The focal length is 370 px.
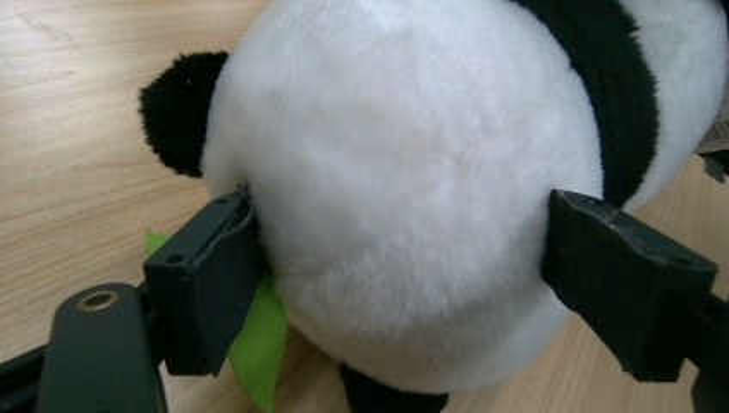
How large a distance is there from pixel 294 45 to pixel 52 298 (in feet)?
0.365

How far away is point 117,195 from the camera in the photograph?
0.485 ft

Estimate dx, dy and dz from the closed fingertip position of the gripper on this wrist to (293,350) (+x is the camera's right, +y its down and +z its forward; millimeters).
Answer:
(-36, 50, 24)

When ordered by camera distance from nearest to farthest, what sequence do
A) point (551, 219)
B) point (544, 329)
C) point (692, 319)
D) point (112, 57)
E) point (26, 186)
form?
point (692, 319) < point (551, 219) < point (544, 329) < point (26, 186) < point (112, 57)

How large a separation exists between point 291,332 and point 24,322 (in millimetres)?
81

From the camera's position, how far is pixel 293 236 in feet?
0.320

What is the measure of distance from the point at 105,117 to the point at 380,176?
14.7 centimetres

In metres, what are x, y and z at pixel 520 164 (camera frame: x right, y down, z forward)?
(0.041, -0.011, 0.097)

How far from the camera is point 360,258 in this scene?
96mm

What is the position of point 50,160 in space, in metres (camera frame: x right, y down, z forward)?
(-0.124, -0.018, 0.147)

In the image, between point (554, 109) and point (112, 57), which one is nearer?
point (554, 109)

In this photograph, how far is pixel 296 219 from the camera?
9.8cm

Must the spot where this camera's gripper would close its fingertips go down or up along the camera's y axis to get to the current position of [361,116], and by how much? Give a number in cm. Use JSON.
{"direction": "up", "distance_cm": 2.4}

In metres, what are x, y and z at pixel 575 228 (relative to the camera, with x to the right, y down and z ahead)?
(0.045, 0.005, 0.079)

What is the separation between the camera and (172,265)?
0.061 m

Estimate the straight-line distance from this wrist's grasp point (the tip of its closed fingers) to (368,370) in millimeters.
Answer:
48

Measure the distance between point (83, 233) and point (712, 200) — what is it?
50.0cm

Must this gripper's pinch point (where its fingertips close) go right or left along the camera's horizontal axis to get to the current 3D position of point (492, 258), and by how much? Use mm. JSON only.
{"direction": "right", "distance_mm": 24}

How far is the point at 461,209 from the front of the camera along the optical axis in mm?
94

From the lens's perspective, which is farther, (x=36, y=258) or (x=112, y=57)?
(x=112, y=57)

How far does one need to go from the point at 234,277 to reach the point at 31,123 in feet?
0.466

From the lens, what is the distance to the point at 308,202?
0.312ft

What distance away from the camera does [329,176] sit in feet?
0.304

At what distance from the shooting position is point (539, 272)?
10.4 centimetres

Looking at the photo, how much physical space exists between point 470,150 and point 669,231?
0.972 ft

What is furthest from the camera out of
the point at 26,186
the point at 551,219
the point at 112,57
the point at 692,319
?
the point at 112,57

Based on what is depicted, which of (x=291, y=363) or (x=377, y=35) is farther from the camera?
(x=291, y=363)
